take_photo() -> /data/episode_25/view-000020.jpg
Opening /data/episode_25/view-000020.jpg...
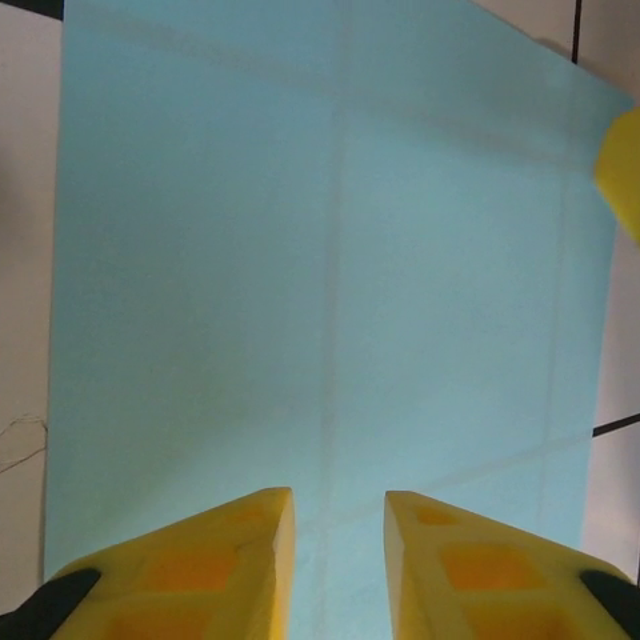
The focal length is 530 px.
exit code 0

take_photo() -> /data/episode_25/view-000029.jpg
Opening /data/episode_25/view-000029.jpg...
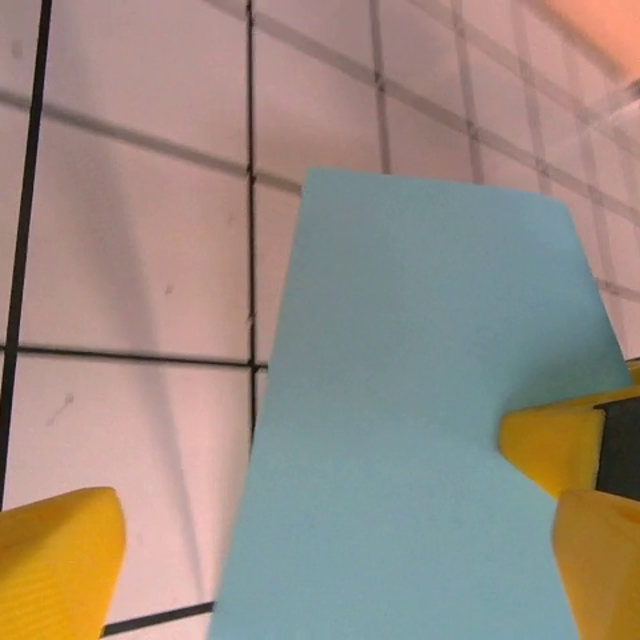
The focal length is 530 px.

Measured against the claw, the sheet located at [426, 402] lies right.
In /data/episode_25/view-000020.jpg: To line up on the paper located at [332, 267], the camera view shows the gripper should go up.
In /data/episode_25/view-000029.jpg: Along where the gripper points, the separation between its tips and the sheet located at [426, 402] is 0.090 m.
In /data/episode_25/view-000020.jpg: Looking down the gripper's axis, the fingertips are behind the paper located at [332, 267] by 0.045 m.
